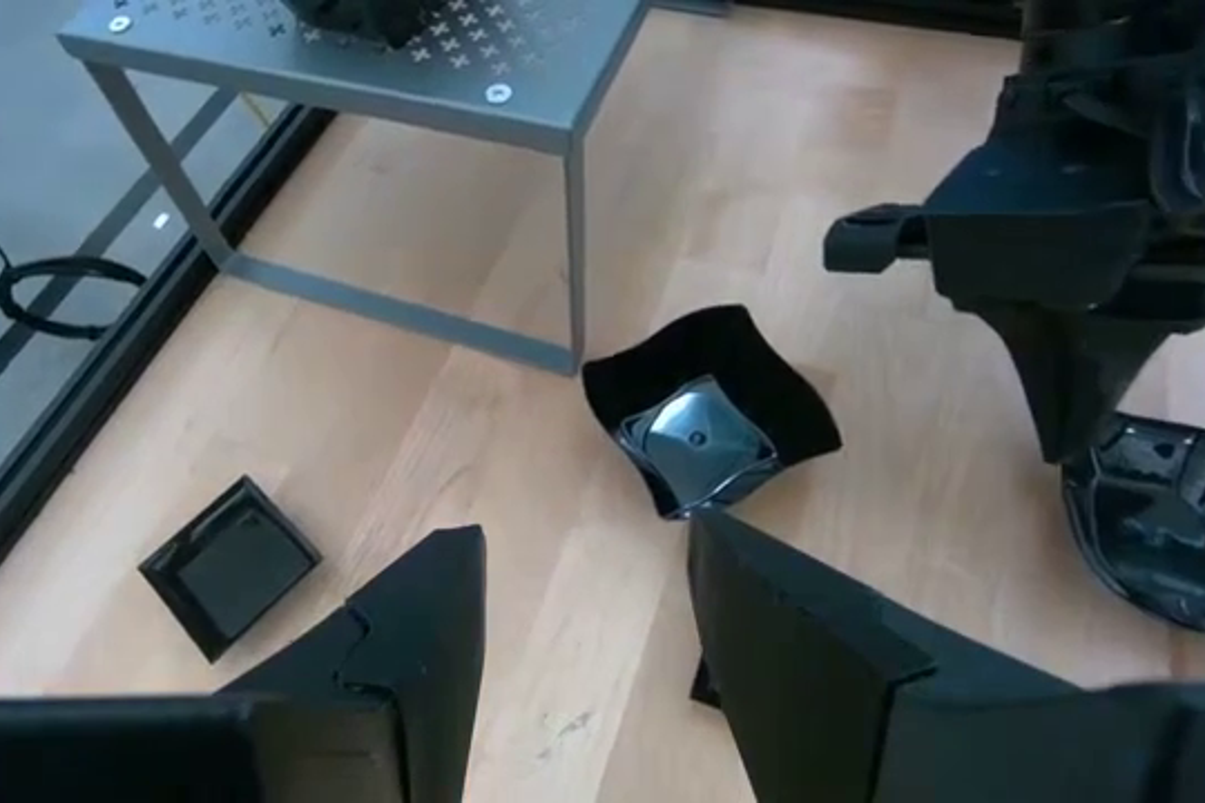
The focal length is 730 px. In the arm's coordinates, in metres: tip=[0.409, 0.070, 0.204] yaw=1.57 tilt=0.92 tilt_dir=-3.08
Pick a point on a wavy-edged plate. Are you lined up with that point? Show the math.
Wavy-edged plate: pixel (708, 422)
Where the gripper would land if lowered vertically: (581, 742)
Error right in the image ≈ 0.067 m
Error up in the image ≈ 0.138 m
Image right, in the arm's axes = (cos(yaw), sin(yaw)) = (cos(1.57), sin(1.57)) = (0.001, 1.000)
Image up, in the arm's axes = (-sin(yaw), cos(yaw)) = (-1.000, 0.001)
Move = error right × image right + error up × image up = 0.067 × (0.001, 1.000) + 0.138 × (-1.000, 0.001) = (-0.138, 0.067) m
Goal = tip + move = (0.409, 0.070) + (-0.138, 0.067) = (0.271, 0.137) m
Distance to move = √((-0.138)² + 0.067²) = 0.153 m
Lined up (within 0.02 m)? 0.153 ≥ 0.02, so no
